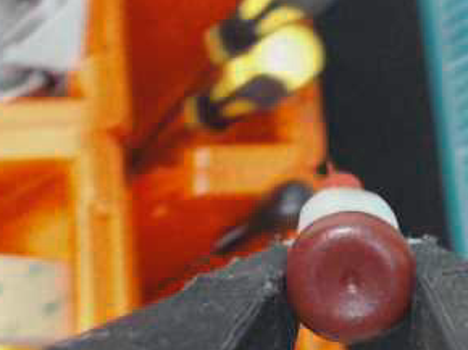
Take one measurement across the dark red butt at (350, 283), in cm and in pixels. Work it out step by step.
Real size ≈ 1.8 cm
Edge pixels: (350, 212), (350, 342)
Size in the image = 342 - 212 = 130 px
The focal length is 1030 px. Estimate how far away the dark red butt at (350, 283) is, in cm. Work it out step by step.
Distance = focal length * real size / size in the image = 1030 * 1.8 / 130 = 14.3 cm
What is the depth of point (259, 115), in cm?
45.9
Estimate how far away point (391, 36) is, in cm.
60.9
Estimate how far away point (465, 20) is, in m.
0.570
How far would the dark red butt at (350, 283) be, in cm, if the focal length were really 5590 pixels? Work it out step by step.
Distance = focal length * real size / size in the image = 5590 * 1.8 / 130 = 77.4 cm
